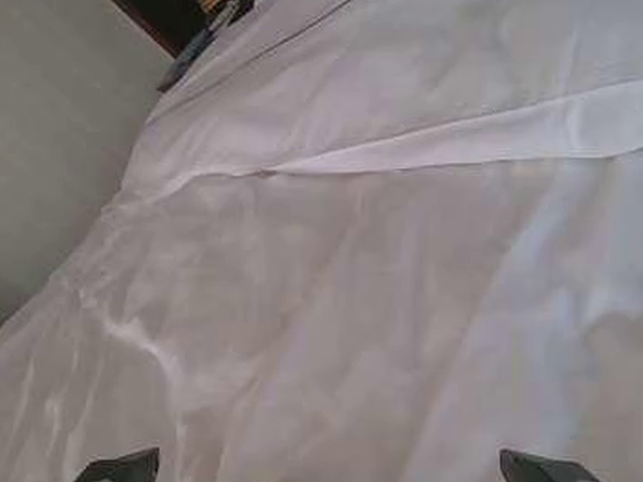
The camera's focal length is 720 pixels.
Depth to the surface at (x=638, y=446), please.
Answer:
26.4cm
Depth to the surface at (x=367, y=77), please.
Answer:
61.9cm
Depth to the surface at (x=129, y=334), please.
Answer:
80.0cm
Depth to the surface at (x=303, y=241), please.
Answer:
59.9cm
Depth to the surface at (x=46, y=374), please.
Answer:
96.2cm
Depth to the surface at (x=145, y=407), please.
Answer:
63.1cm
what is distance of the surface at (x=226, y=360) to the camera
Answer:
56.7cm
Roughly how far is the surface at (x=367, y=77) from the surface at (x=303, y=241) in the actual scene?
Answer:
14.8cm
